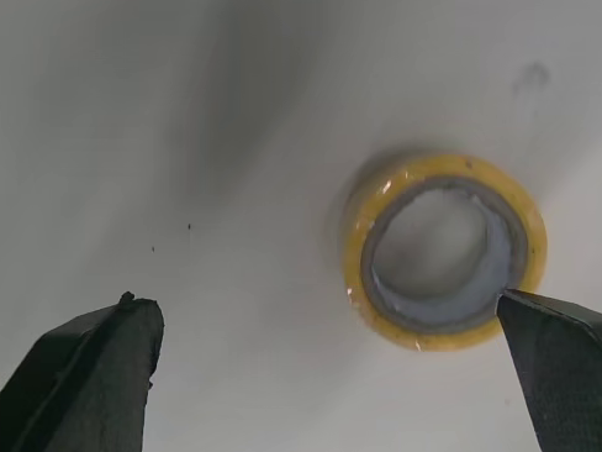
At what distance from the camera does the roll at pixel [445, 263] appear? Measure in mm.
111
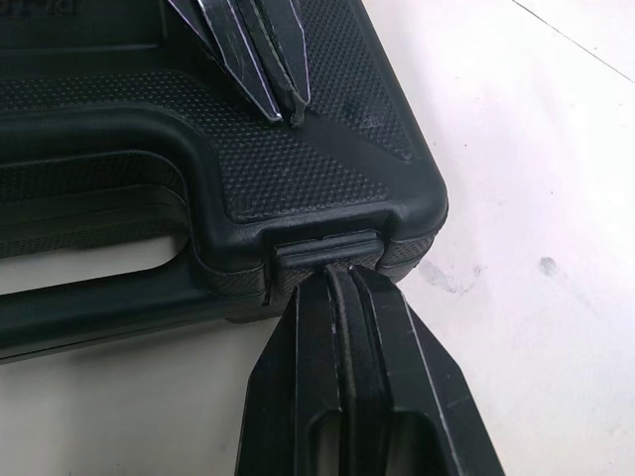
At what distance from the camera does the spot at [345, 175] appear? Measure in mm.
92
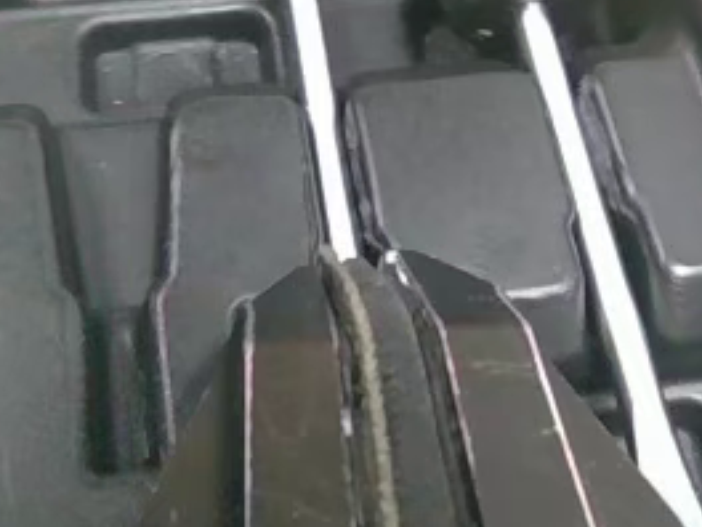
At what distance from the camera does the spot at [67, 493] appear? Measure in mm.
96
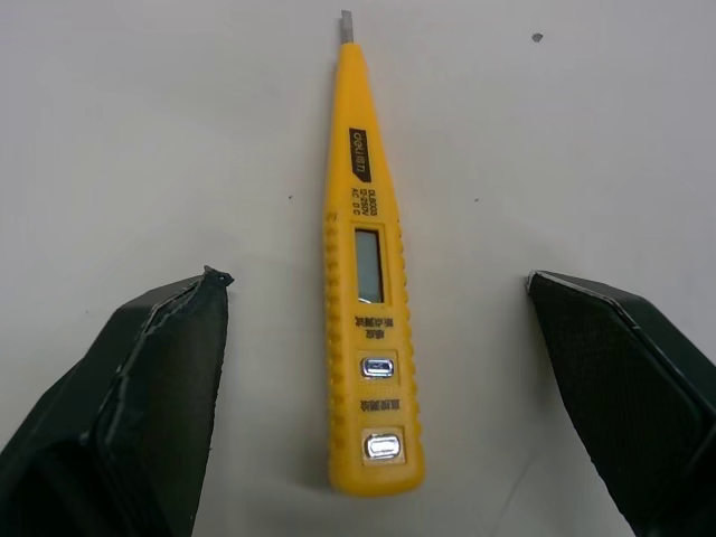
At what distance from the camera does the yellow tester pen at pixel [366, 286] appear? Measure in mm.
91
